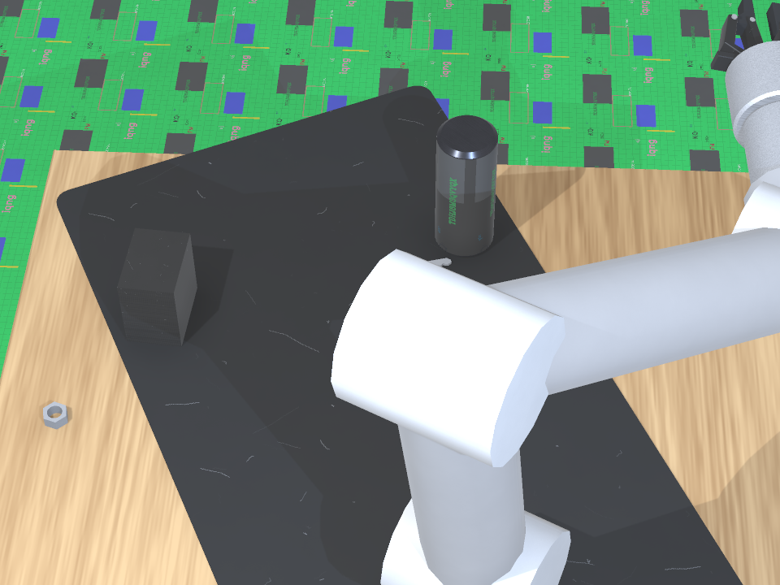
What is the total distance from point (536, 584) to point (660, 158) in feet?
5.689

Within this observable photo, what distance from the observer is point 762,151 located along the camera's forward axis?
1394 mm

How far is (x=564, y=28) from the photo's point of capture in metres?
3.185

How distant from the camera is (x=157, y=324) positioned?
1626mm

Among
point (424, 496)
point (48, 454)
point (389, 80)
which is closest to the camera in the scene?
point (424, 496)

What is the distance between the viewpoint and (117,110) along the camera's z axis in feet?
10.067

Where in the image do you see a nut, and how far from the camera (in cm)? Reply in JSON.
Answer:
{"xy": [53, 410], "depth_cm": 160.0}

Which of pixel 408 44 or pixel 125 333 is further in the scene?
pixel 408 44

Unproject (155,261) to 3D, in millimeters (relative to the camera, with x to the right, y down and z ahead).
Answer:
(-200, -27, 1613)

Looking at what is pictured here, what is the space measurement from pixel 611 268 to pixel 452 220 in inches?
19.35

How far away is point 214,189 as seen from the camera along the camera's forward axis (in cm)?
176.6

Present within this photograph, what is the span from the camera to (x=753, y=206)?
132.3 centimetres

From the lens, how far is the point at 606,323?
3.793ft

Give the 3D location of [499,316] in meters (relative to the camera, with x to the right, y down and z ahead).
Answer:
(0.062, 0.014, 1.079)

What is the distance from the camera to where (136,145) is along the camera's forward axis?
9.894ft

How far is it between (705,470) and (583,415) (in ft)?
0.365

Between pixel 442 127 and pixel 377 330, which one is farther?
pixel 442 127

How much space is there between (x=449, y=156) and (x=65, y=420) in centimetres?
39.4
